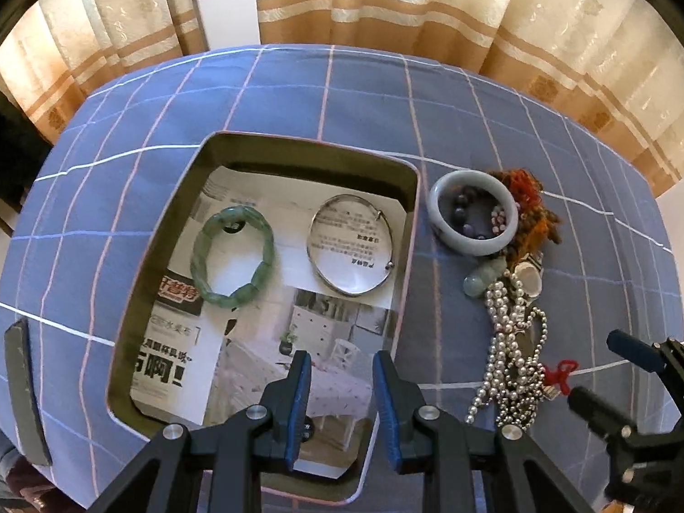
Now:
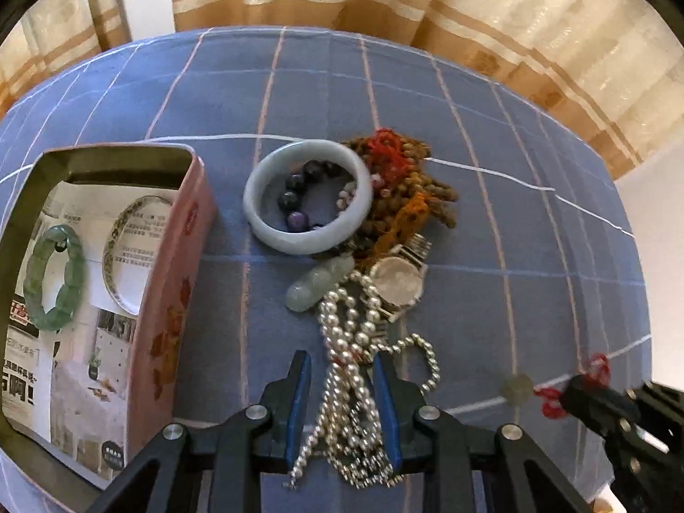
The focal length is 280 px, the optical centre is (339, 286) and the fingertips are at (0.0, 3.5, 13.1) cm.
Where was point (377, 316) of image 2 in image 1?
[522, 301]
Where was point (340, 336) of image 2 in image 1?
[505, 314]
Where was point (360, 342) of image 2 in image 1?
[513, 319]
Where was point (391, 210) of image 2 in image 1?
[525, 229]
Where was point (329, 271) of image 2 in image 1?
[493, 269]
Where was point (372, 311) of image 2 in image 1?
[519, 298]
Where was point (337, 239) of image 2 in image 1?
[500, 247]
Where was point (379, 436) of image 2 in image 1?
[525, 388]
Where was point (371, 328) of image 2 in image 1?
[520, 309]
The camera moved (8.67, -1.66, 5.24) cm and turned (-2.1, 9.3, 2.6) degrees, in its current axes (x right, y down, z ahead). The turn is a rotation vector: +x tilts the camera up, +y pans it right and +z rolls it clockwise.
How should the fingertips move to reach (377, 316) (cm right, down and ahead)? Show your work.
Match in image 1: (522, 301)
Lens distortion: too large to triangulate
Depth ≈ 14.3 cm
Right of the camera = (x − centre x) × depth / focal length = (377 − 339) × 14.3 / 280 = 1.9 cm
Down from the camera = (y − centre y) × depth / focal length = (316 − 286) × 14.3 / 280 = 1.5 cm
Offset = (right, down, depth) − fingertips = (1.9, 1.5, 14.3) − (0.0, 3.5, 13.1) = (1.9, -2.0, 1.2) cm
Is that point where the fingertips would close? no
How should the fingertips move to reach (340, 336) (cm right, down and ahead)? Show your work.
Match in image 1: (505, 314)
Lens distortion: too large to triangulate
Depth ≈ 13.6 cm
Right of the camera = (x − centre x) × depth / focal length = (340 − 339) × 13.6 / 280 = 0.0 cm
Down from the camera = (y − centre y) × depth / focal length = (336 − 286) × 13.6 / 280 = 2.4 cm
Offset = (right, down, depth) − fingertips = (0.0, 2.4, 13.6) − (0.0, 3.5, 13.1) = (0.0, -1.1, 0.5) cm
Is that point where the fingertips would close? maybe
